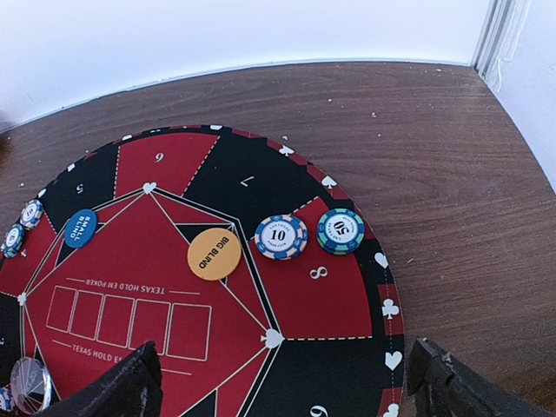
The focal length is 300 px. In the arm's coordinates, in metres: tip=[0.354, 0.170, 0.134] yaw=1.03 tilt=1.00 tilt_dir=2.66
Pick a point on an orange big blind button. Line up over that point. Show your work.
Orange big blind button: at (214, 254)
Where the gripper would land: (303, 372)
Offset right in the image ≈ -0.073 m
Offset up in the image ≈ 0.098 m
Image right, in the arm's axes = (cos(yaw), sin(yaw)) = (cos(1.03), sin(1.03)) = (0.515, 0.857)
Image up, in the arm's axes = (-sin(yaw), cos(yaw)) = (-0.857, 0.515)
Move = offset right · image right + offset up · image up = -0.073 · (0.515, 0.857) + 0.098 · (-0.857, 0.515) = (-0.122, -0.012) m
New position = tip + move = (0.354, 0.170) + (-0.122, -0.012) = (0.232, 0.158) m
Length of the move = √((-0.122)² + (-0.012)²) = 0.123 m
Lined up already (within 0.02 m)? 0.123 ≥ 0.02, so no
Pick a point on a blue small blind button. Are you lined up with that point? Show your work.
Blue small blind button: at (80, 228)
Where the gripper would land: (303, 372)
Offset right in the image ≈ -0.238 m
Offset up in the image ≈ 0.128 m
Image right, in the arm's axes = (cos(yaw), sin(yaw)) = (cos(1.03), sin(1.03)) = (0.515, 0.857)
Image up, in the arm's axes = (-sin(yaw), cos(yaw)) = (-0.857, 0.515)
Move = offset right · image right + offset up · image up = -0.238 · (0.515, 0.857) + 0.128 · (-0.857, 0.515) = (-0.232, -0.138) m
New position = tip + move = (0.354, 0.170) + (-0.232, -0.138) = (0.122, 0.032) m
Length of the move = √((-0.232)² + (-0.138)²) = 0.270 m
Lined up (within 0.02 m)? 0.270 ≥ 0.02, so no
